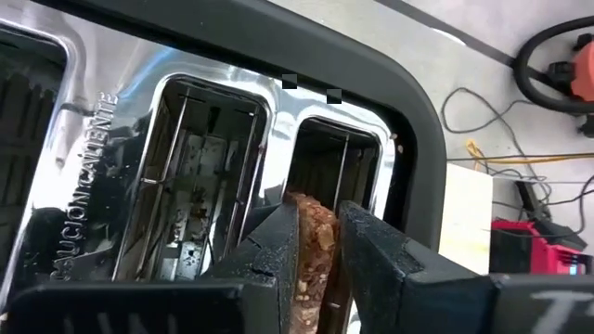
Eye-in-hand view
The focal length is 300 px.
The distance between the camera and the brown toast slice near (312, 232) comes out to 11 cm.
